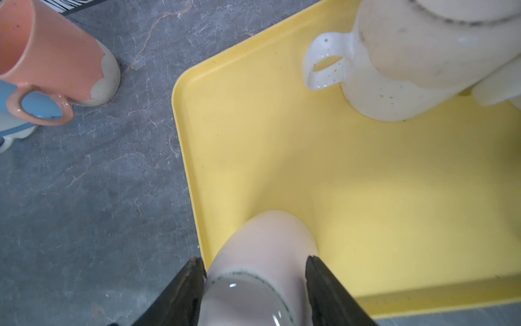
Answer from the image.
<question>Teleop check: in the wrist view, should I jog up or down to line up with the cream speckled mug at (395, 71), and how far? Roughly is fine. Reply in plain English.</question>
<answer>Aligning the fingers with the cream speckled mug at (395, 71), as seen in the wrist camera, takes a vertical move of 8 centimeters up.</answer>
<question>Along the tool's pointing axis, how far past the tip is the cream speckled mug at (395, 71)? Roughly is fine. Reply in plain English.</question>
<answer>The axial distance from the jaws to the cream speckled mug at (395, 71) is 6 centimeters.</answer>
<question>Sideways, where's the cream speckled mug at (395, 71) compared to the fingertips? Roughly is fine. Reply in plain English.</question>
<answer>Relative to the jaws, the side-to-side position of the cream speckled mug at (395, 71) is 8 centimeters right.</answer>
